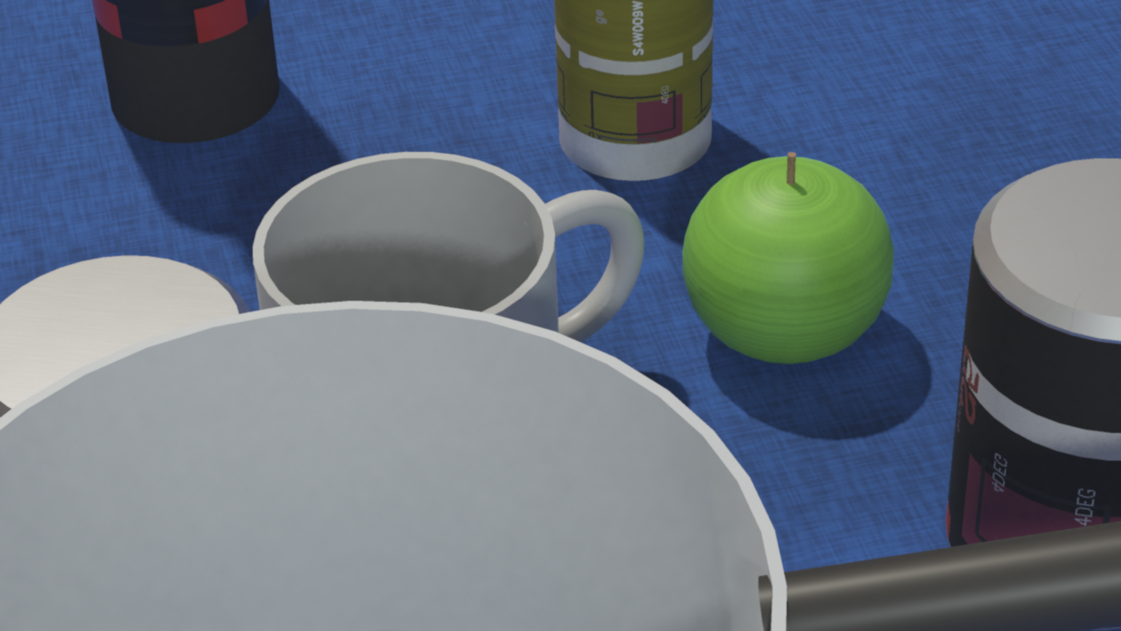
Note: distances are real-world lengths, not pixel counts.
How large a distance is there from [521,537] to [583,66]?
0.222 m

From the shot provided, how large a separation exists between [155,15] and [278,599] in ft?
0.813

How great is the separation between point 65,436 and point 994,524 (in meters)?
0.245

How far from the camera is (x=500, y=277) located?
0.744m

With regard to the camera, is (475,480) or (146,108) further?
(146,108)

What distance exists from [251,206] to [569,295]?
0.387ft

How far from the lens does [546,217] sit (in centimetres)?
70.4

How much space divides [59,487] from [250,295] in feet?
0.660

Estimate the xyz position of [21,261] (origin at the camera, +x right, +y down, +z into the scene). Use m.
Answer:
(-0.176, -0.018, 0.818)

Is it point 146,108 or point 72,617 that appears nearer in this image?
point 72,617

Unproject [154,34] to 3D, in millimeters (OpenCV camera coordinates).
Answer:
(-136, -94, 839)

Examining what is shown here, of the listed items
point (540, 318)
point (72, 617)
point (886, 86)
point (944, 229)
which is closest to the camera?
point (72, 617)

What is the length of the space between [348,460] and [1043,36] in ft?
1.219

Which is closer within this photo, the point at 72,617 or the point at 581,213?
the point at 72,617

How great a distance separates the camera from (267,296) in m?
0.683

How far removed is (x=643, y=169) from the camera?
83.9 centimetres

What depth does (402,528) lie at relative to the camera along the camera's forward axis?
0.658 metres

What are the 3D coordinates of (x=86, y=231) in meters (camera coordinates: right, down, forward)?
(-0.157, -0.028, 0.830)

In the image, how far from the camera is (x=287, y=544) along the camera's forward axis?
658mm

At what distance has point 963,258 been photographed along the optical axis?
0.805m

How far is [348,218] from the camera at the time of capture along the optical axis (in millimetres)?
735

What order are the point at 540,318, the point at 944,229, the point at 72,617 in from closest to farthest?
the point at 72,617 < the point at 540,318 < the point at 944,229

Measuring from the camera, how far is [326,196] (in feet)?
2.380
